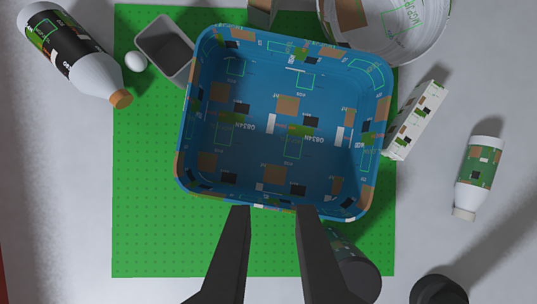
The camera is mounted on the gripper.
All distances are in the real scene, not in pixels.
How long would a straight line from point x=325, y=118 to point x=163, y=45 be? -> 29 cm
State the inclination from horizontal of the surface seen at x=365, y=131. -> 90°
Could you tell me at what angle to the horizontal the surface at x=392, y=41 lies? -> 33°
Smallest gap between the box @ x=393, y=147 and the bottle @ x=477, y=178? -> 9 cm
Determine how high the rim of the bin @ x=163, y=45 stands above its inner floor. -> 6 cm
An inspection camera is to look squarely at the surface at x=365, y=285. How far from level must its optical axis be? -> 90°
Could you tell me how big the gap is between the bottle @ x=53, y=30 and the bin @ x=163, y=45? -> 4 cm
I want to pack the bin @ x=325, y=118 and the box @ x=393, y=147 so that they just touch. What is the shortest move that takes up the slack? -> 4 cm
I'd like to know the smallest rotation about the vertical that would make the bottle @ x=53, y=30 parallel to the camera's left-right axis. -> 46°
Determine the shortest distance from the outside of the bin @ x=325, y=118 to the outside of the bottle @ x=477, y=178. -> 18 cm
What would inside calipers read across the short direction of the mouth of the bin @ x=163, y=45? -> 6 cm
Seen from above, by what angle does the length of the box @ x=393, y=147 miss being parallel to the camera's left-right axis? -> 56°
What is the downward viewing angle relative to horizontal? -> 88°
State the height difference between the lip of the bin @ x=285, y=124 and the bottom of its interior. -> 10 cm
